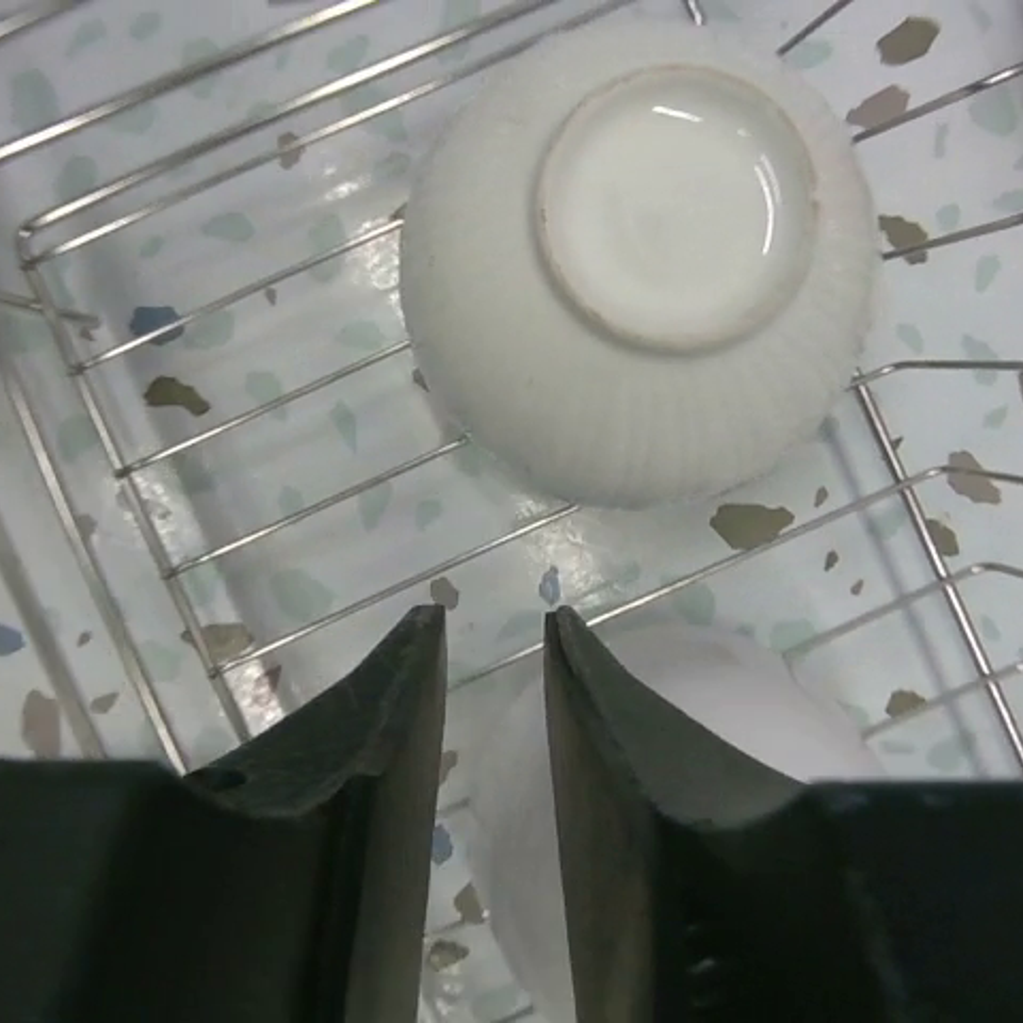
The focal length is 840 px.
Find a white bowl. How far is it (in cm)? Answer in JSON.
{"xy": [640, 254], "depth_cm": 16.0}
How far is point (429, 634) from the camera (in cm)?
12.9
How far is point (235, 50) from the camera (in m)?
0.238
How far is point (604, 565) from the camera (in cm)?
25.4
